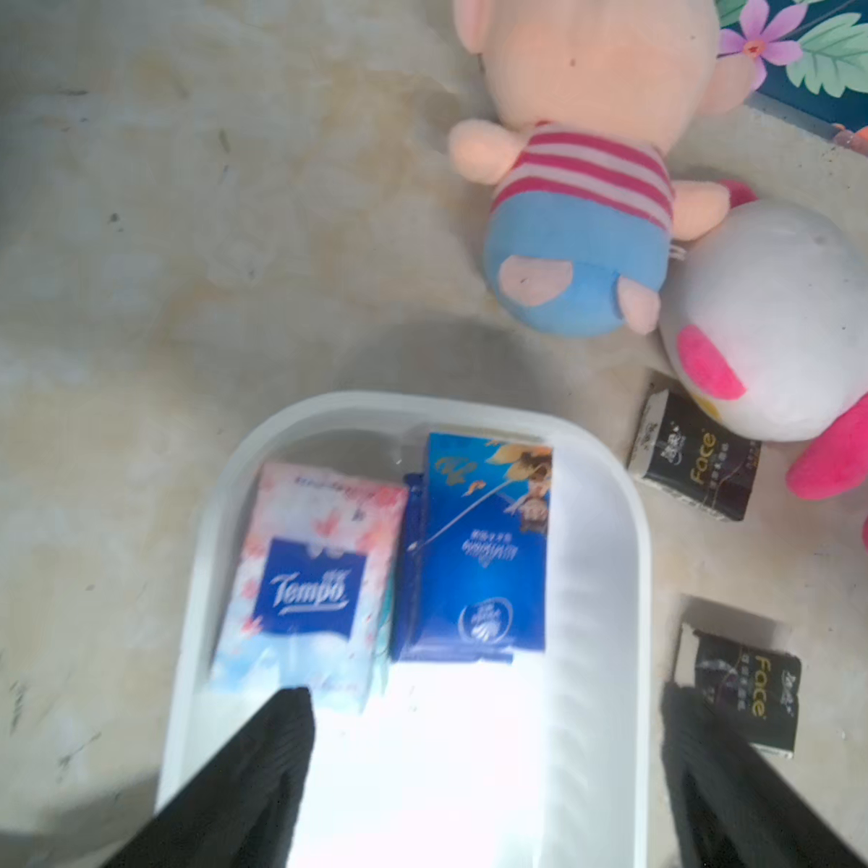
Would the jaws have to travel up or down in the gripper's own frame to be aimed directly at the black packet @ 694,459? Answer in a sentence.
To aim directly at the black packet @ 694,459, the end effector must shift, in its own frame, down.
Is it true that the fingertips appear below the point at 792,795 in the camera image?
No.
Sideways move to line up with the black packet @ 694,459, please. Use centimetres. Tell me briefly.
For the black packet @ 694,459: 10.2 centimeters to the right.
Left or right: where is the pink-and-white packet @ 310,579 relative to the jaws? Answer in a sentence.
It's left for the pink-and-white packet @ 310,579.
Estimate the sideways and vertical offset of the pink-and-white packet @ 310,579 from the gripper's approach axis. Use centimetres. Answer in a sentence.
To center the pink-and-white packet @ 310,579 on the tool axis, the gripper moves 6.3 centimeters to the left and 2.5 centimeters down.
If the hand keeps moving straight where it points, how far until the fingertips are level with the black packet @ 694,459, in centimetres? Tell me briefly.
15.8 centimeters in the pointing direction.
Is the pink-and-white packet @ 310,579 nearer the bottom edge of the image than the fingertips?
No.
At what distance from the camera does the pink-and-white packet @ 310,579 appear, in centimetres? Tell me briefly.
16.3 centimeters from the camera.
